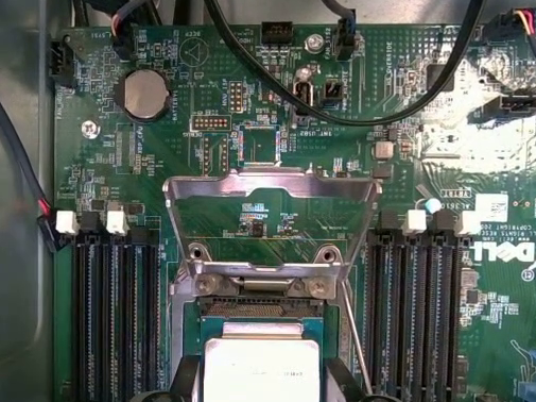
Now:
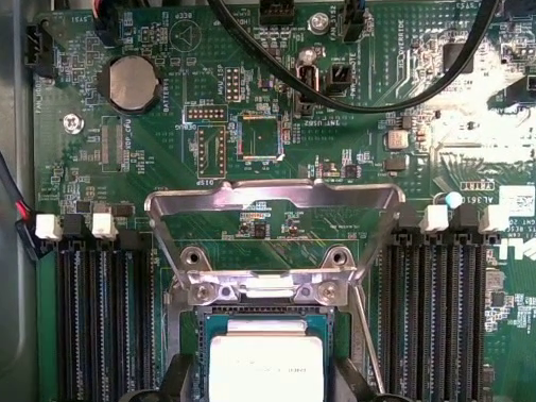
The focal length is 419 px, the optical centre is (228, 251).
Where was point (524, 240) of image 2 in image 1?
[497, 244]
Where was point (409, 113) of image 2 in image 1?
[395, 126]
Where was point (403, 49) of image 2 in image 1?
[391, 68]
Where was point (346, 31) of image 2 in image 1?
[339, 51]
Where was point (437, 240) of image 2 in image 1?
[417, 242]
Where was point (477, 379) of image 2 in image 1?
[452, 368]
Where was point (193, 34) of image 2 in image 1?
[201, 51]
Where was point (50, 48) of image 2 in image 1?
[71, 61]
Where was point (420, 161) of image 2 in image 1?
[404, 169]
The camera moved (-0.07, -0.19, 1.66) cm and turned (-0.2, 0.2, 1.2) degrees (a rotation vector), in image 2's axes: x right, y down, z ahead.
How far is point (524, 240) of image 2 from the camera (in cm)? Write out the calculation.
In image 1: (497, 244)
Lens distortion: small
Without the rotation = (497, 244) rotated by (0.2, -0.2, -1.2) degrees = (495, 237)
Parallax in x = 495 - 524 = -29 px
Pixels from centre = 495 - 228 = 267 px
Depth = (focal length * move right - pixels from centre * move ahead) / parallax = (419 * (-0.07) - 267 * 1.66) / (-29) = (-29.33 - 443.22) / (-29) = -472.55 / (-29) = 16.3 cm
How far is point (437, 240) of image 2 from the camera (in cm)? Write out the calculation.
In image 1: (417, 242)
Lens distortion: small
Without the rotation = (417, 242) rotated by (0.2, -0.2, -1.2) degrees = (415, 237)
Parallax in x = 415 - 437 = -22 px
Pixels from centre = 415 - 228 = 187 px
Depth = (focal length * move right - pixels from centre * move ahead) / parallax = (419 * (-0.07) - 187 * 1.66) / (-22) = (-29.33 - 310.42) / (-22) = -339.75 / (-22) = 15.4 cm
